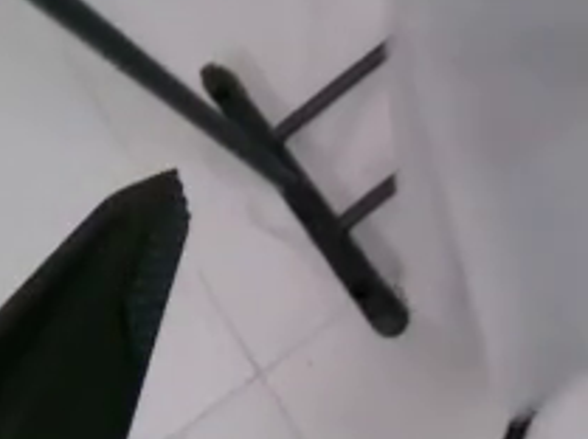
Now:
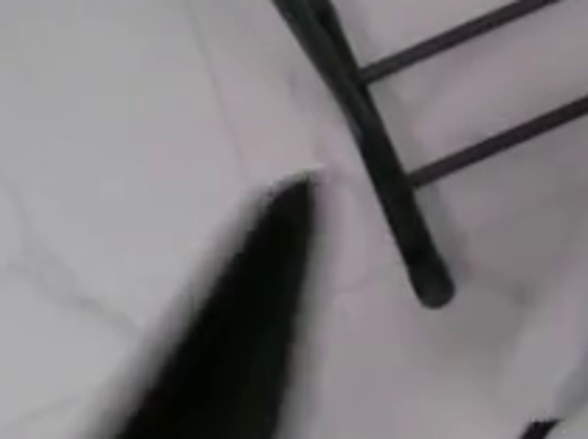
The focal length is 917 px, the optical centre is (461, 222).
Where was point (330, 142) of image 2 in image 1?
[261, 204]
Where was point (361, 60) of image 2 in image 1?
[273, 120]
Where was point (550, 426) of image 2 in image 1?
[528, 420]
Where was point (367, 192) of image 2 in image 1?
[304, 242]
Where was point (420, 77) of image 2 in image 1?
[331, 121]
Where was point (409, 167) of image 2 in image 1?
[339, 209]
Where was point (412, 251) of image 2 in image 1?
[358, 287]
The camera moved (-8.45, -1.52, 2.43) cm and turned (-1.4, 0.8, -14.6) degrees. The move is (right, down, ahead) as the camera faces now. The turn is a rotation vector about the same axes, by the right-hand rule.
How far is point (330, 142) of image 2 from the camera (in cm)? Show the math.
Same point in image 1: (261, 204)
Lens distortion: small
Corrected for the turn = (261, 204) rotated by (1.4, -0.8, 14.6) degrees = (261, 130)
Parallax in x = 261 - 330 = -69 px
Pixels from centre = 261 - 461 = -200 px
Depth = (focal length * move right - pixels from centre * move ahead) / parallax = (917 * (-8.45) - (-200) * 2.43) / (-69) = (-7748.65 - (-486)) / (-69) = -7262.65 / (-69) = 105.3 cm
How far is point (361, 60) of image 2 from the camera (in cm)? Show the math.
Same point in image 1: (273, 120)
Lens distortion: small
Corrected for the turn = (273, 120) rotated by (1.4, -0.8, 14.6) degrees = (294, 51)
Parallax in x = 294 - 361 = -67 px
Pixels from centre = 294 - 461 = -167 px
Depth = (focal length * move right - pixels from centre * move ahead) / parallax = (917 * (-8.45) - (-167) * 2.43) / (-67) = (-7748.65 - (-405.81)) / (-67) = -7342.84 / (-67) = 109.6 cm
